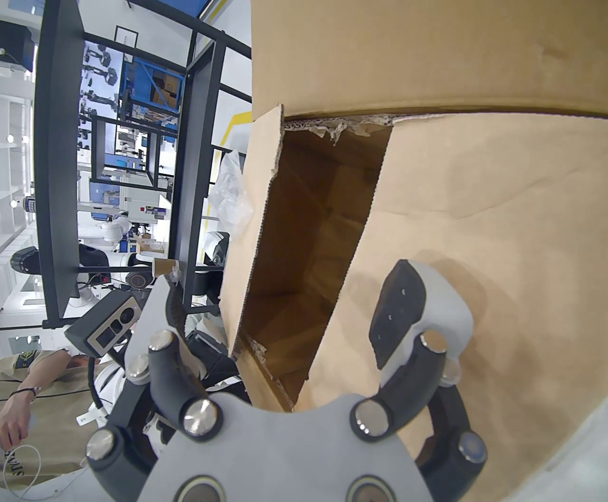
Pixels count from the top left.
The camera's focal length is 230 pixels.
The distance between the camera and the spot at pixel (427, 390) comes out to 6 centimetres.
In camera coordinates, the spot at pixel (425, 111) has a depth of 11 centimetres.
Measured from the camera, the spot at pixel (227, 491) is 5 centimetres away.
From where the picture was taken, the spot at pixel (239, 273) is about 26 centimetres away.
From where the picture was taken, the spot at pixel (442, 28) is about 9 centimetres away.
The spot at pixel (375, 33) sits 11 centimetres from the camera.
